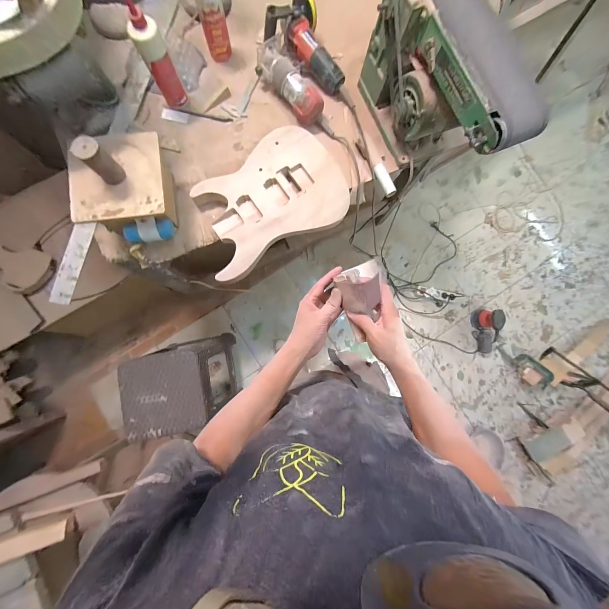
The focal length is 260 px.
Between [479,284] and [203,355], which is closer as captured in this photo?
[203,355]

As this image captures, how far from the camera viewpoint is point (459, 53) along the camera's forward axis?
0.49 meters

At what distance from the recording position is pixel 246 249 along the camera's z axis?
0.66 metres

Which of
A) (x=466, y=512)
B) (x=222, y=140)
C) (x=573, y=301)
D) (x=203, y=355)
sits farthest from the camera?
(x=573, y=301)

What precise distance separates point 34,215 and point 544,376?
245.9 cm

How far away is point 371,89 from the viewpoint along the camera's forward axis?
0.72 metres

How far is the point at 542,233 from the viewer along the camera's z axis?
1.48m

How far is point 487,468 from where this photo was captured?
14.17 inches

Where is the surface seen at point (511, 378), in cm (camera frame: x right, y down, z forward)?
(114.9, 41.0, 142.1)

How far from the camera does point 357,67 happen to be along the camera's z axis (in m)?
0.77

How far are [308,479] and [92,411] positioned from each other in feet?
4.99

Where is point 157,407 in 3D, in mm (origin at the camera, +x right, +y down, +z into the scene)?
(-501, 350, 873)

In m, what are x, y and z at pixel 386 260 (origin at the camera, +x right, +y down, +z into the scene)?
(0.454, -0.245, 1.415)

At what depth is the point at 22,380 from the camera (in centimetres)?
110.4

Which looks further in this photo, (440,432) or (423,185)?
(423,185)

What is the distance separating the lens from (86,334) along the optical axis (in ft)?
3.83

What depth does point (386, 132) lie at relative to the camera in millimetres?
735

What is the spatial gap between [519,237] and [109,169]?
6.260 feet

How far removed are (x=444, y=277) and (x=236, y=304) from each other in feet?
3.84

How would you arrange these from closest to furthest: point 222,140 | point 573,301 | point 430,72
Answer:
point 430,72 → point 222,140 → point 573,301

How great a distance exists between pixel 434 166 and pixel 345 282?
144.1 centimetres

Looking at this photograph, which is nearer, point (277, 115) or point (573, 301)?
point (277, 115)

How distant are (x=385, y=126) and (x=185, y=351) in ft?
3.17
